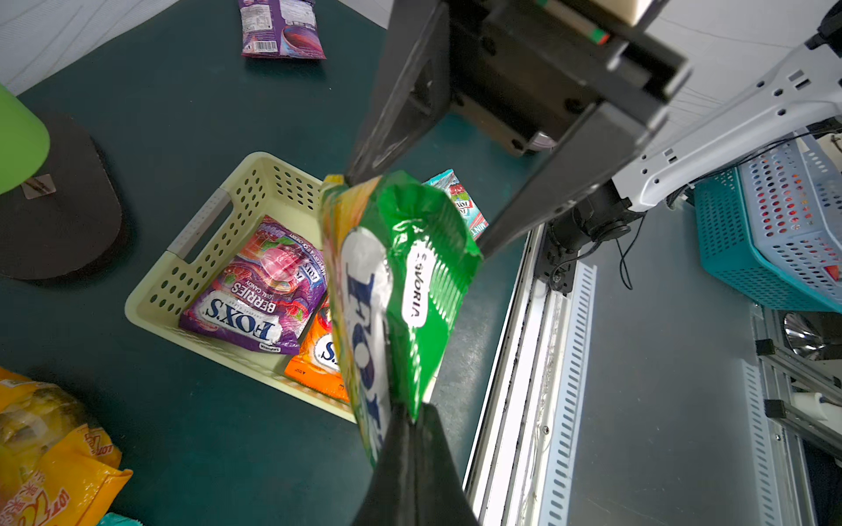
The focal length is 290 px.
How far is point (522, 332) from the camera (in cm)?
45.6
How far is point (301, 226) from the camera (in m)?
0.41
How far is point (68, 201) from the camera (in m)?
0.33
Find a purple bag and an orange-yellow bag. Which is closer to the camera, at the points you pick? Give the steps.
Purple bag: pixel (255, 305), depth ≈ 32.6 cm
Orange-yellow bag: pixel (80, 470), depth ≈ 23.3 cm
Comparison: 23.3 < 32.6
Closer to the camera: orange-yellow bag
